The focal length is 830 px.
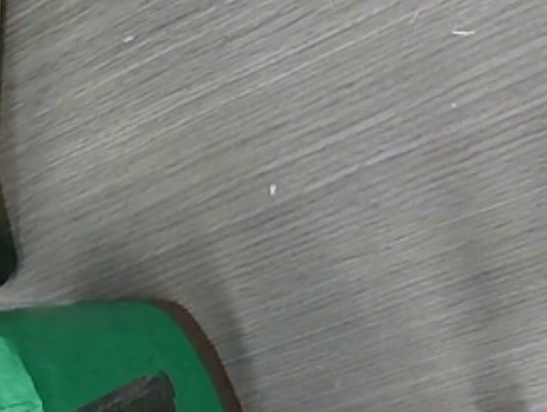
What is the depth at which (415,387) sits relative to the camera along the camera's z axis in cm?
30.6

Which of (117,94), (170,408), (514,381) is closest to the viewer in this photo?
(170,408)

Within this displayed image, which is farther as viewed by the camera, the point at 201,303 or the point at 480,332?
the point at 201,303

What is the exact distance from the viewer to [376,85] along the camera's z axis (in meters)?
0.314

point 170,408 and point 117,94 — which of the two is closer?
point 170,408

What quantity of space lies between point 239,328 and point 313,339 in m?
0.033

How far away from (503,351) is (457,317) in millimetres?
21

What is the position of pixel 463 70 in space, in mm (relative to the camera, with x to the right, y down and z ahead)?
(69, -49, 298)

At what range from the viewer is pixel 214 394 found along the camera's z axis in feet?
1.075

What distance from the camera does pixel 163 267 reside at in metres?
0.357

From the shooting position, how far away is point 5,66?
39.2 centimetres

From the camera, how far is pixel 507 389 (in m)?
0.290

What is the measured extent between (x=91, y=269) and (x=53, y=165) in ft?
0.157

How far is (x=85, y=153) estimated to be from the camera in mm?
374

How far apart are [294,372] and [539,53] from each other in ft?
0.504

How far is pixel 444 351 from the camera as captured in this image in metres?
0.301

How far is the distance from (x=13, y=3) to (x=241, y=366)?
0.611ft

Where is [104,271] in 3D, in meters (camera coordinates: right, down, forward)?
(-0.071, 0.029, 0.371)

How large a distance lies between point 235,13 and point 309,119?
0.052 meters

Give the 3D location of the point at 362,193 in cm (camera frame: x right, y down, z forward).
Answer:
(3.4, -0.5, 31.6)

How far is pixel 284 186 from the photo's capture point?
0.331 metres

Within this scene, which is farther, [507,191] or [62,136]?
[62,136]

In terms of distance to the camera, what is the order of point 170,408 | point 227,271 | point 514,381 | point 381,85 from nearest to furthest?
point 170,408, point 514,381, point 381,85, point 227,271
